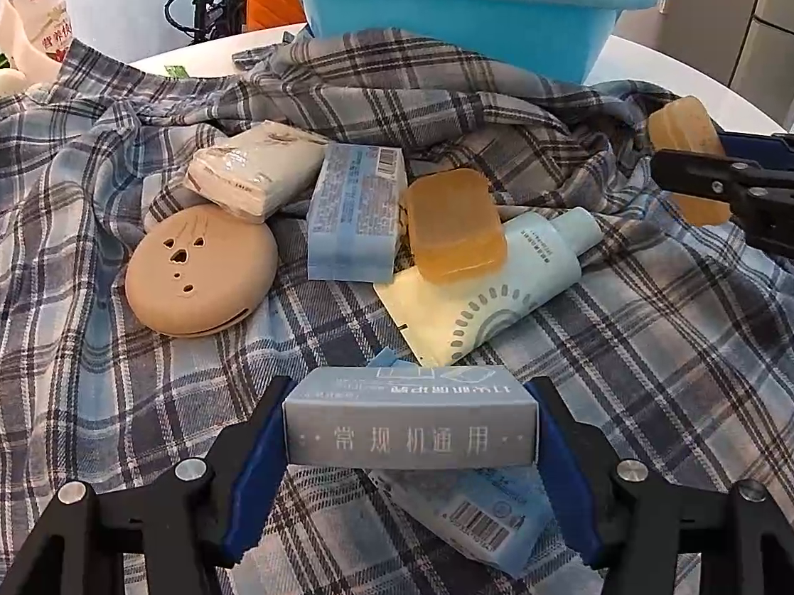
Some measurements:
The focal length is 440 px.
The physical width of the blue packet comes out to 4.4 centimetres.
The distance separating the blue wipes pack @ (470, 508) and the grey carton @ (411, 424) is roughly 5.1 centimetres.
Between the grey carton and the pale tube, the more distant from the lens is the pale tube.
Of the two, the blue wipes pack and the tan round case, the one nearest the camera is the blue wipes pack.
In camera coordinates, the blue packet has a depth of 20.6 centimetres.
